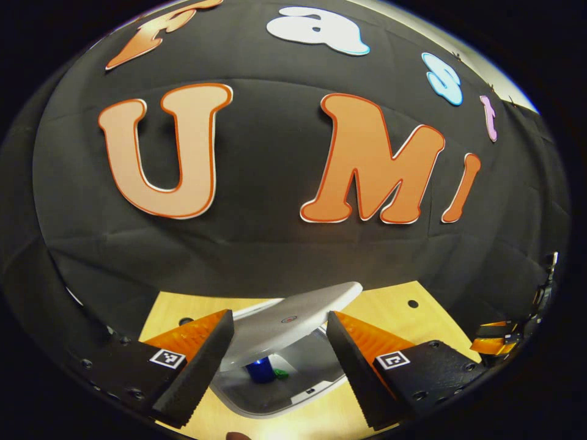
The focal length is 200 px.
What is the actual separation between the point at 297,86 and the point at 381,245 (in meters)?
0.549

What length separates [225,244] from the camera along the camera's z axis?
46.9cm

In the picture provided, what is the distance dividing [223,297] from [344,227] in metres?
0.498

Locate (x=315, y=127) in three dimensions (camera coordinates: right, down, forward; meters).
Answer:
(0.046, -0.207, 0.347)

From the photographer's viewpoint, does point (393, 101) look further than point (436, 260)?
No

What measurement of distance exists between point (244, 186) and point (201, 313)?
556 millimetres

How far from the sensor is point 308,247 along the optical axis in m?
0.522

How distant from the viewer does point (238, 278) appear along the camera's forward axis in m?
0.558

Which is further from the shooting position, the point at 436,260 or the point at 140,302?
the point at 436,260

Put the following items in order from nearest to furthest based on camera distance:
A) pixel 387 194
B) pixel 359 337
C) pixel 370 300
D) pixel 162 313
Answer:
pixel 359 337 < pixel 387 194 < pixel 162 313 < pixel 370 300

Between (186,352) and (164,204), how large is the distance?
404 mm

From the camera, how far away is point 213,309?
61.4 cm

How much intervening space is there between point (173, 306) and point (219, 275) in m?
0.297

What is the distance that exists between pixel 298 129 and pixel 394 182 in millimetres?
278

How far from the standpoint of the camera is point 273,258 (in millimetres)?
524

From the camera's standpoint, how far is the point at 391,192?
0.461 m

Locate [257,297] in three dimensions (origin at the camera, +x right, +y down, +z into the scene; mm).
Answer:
(-123, 311, 637)

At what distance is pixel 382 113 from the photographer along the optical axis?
1.140 ft

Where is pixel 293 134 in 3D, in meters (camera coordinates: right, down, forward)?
(0.002, -0.187, 0.347)

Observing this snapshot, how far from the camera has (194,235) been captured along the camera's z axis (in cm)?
44.0

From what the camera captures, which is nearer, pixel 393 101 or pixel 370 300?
pixel 393 101

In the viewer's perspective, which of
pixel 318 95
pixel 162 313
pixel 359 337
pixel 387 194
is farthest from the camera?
pixel 162 313

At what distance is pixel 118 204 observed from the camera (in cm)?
34.5
